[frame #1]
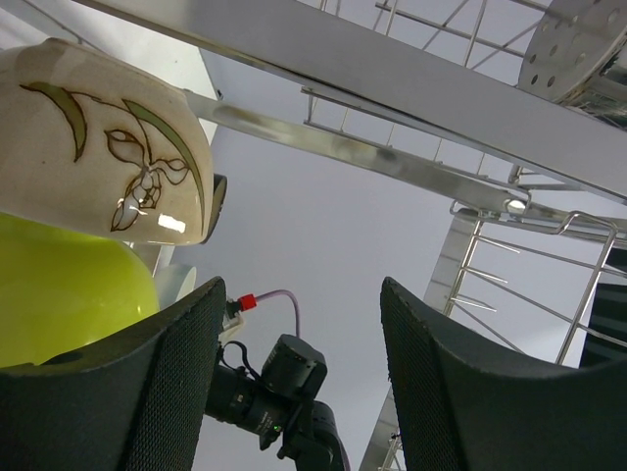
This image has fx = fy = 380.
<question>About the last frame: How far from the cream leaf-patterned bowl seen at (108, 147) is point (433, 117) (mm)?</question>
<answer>Roughly 108 mm.</answer>
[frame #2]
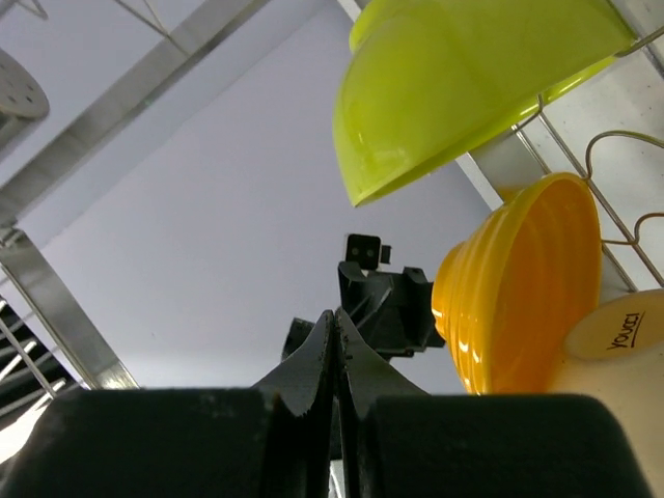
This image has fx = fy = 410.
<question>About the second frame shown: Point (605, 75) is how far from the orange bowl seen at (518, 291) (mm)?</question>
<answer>They're about 125 mm apart.</answer>
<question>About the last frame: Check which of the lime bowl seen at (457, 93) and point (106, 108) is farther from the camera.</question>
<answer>I think point (106, 108).</answer>
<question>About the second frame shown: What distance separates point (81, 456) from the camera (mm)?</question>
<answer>It's 30 mm away.</answer>
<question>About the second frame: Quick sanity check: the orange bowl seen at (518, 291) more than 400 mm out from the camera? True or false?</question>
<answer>False.</answer>
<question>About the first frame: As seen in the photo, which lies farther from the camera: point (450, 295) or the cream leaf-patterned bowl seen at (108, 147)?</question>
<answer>Farther: point (450, 295)</answer>
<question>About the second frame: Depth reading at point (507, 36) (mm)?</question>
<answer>123 mm.</answer>
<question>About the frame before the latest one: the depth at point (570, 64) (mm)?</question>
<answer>Its depth is about 133 mm.</answer>
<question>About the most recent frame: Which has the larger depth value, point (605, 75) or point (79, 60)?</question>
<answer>It would be point (79, 60).</answer>
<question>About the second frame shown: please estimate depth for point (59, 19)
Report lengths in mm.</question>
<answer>404 mm.</answer>
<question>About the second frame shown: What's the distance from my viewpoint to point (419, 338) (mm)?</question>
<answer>Point (419, 338) sits about 384 mm away.</answer>
